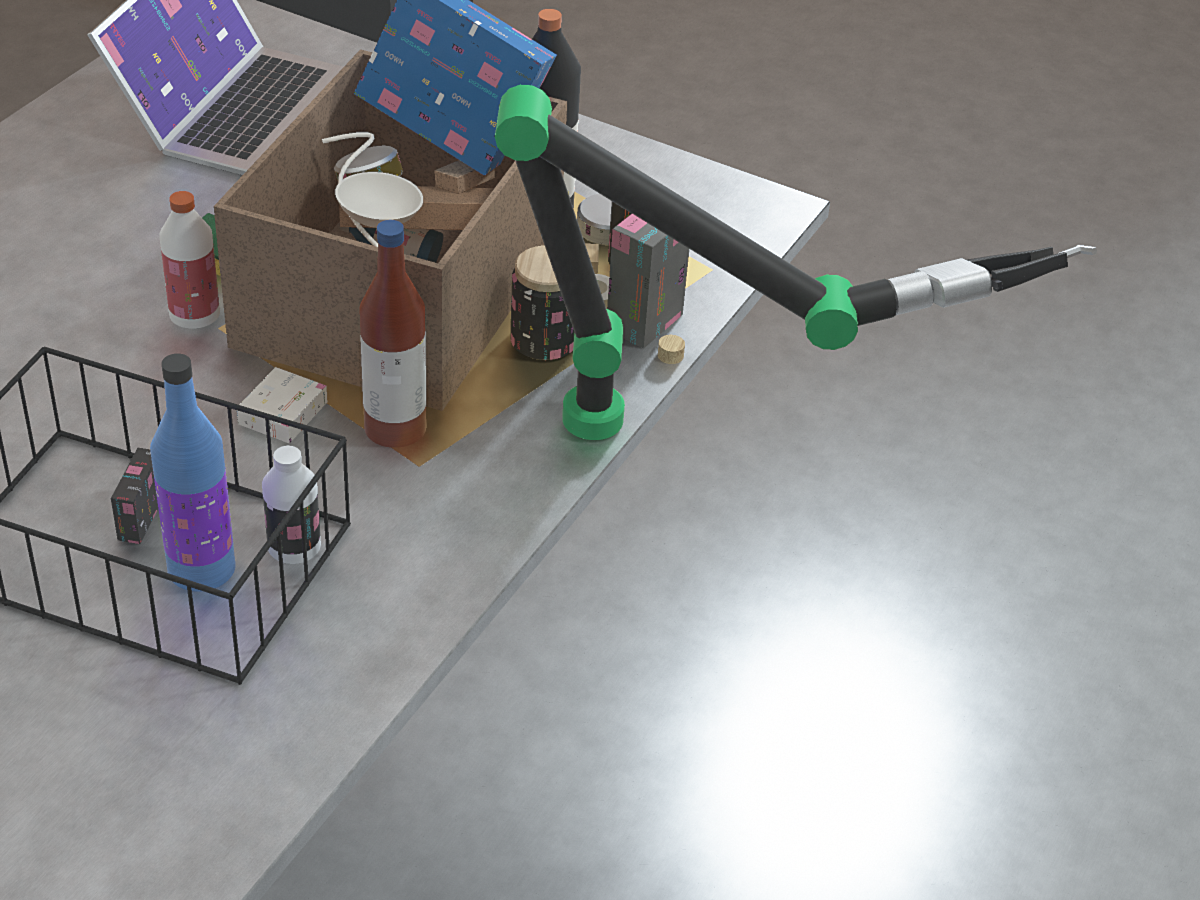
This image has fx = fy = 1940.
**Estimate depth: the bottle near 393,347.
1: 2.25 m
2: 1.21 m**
1

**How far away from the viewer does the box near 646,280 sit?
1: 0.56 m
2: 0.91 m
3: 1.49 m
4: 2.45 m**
4

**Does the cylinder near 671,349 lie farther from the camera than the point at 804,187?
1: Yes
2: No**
2

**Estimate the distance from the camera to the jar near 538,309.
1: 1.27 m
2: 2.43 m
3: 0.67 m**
2

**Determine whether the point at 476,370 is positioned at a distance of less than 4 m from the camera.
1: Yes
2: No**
1

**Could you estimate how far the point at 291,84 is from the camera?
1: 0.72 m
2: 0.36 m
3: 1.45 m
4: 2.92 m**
4

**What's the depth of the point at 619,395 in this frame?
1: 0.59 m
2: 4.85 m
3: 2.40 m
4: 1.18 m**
3

